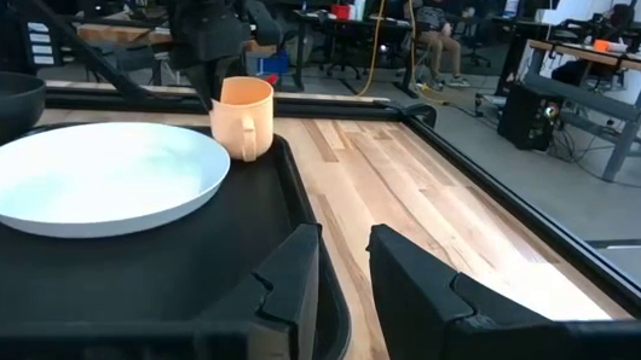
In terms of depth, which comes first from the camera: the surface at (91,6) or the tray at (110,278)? tray at (110,278)
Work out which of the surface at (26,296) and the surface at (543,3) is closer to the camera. surface at (26,296)
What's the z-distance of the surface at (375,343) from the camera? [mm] 286
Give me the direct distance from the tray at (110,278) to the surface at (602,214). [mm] 2741
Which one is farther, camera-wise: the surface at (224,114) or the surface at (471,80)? surface at (471,80)
